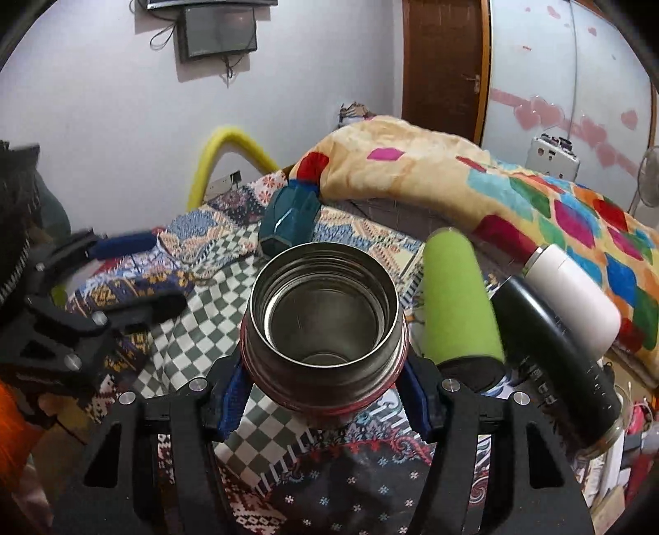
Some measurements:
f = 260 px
What's the cup's width in inches? Number only.
=> 2.4
